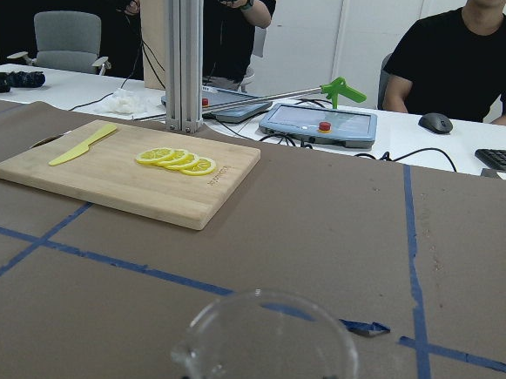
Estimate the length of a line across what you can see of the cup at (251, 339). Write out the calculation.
Physical span ~ 14.2 cm
Edges: (183, 339), (351, 339)
Span in pixels = 351 - 183 = 168 px
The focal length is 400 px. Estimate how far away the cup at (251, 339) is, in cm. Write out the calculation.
Depth = focal length * physical span / span in pixels = 400 * 14.2 / 168 = 33.8 cm
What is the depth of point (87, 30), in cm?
259.6
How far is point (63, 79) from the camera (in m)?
1.528
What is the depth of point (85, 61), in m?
2.630
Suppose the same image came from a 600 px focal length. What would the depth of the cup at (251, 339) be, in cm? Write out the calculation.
Depth = focal length * physical span / span in pixels = 600 * 14.2 / 168 = 50.7 cm
